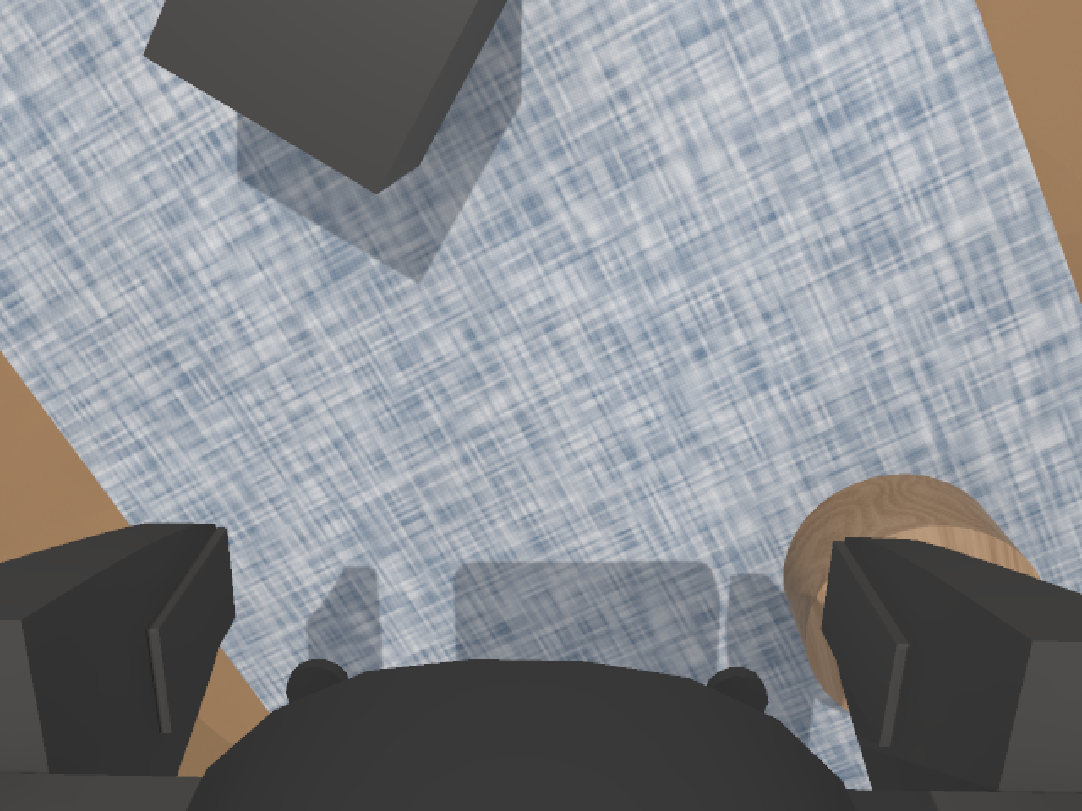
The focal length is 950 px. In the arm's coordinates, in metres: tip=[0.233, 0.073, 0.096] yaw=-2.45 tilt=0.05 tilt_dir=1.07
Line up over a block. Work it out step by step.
Block: at (332, 71)
Spot straight below the gripper: (554, 368)
Error right in the image ≈ -0.037 m
Error up in the image ≈ 0.066 m
Image right, in the arm's axes = (cos(yaw), sin(yaw)) = (cos(-2.45), sin(-2.45)) = (-0.770, -0.638)
Image up, in the arm's axes = (-sin(yaw), cos(yaw)) = (0.638, -0.770)
Move = error right × image right + error up × image up = -0.037 × (-0.770, -0.638) + 0.066 × (0.638, -0.770) = (0.071, -0.027) m
New position = tip + move = (0.233, 0.073) + (0.071, -0.027) = (0.304, 0.046) m
Length of the move = √(0.071² + (-0.027)²) = 0.076 m
Lined up before moving (within 0.02 m)? 0.076 ≥ 0.02, so no
